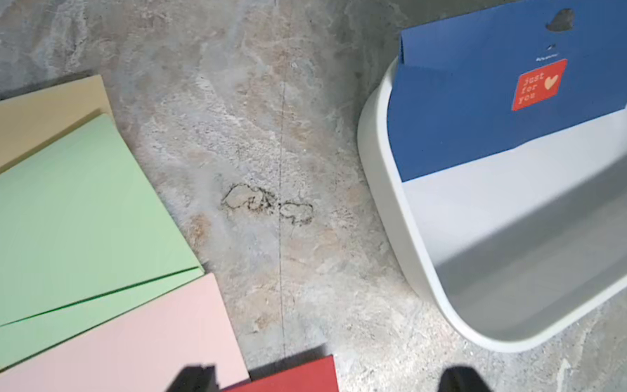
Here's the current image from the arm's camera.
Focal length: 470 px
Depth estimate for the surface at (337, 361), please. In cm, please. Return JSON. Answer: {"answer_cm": 29.9}
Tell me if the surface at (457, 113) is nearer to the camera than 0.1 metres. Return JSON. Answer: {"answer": false}
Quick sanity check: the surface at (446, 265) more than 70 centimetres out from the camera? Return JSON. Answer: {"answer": false}
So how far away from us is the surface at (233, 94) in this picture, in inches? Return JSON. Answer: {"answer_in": 11.2}
